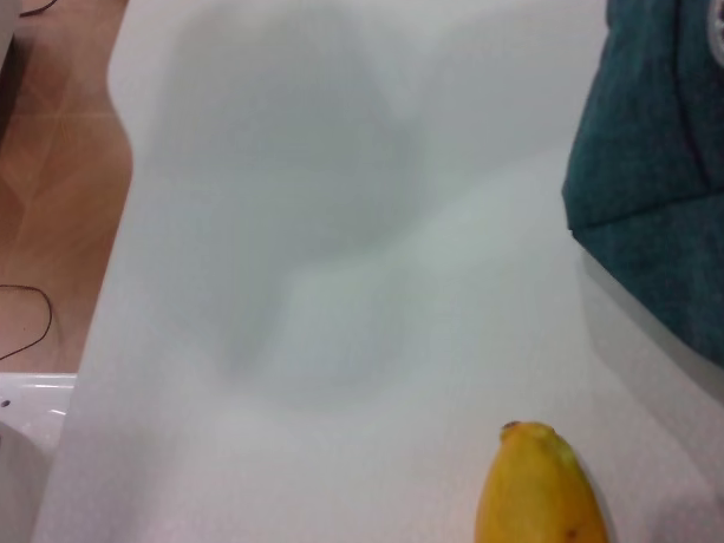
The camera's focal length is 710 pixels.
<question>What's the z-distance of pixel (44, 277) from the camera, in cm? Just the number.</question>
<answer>107.6</answer>
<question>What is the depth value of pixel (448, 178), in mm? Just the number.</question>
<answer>277</answer>
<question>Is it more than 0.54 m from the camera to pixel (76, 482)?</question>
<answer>No.</answer>
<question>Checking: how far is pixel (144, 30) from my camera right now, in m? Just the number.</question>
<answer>0.332</answer>
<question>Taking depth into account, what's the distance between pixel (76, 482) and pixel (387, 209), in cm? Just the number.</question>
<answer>14.8</answer>
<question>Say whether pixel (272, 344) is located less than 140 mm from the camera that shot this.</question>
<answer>No.</answer>
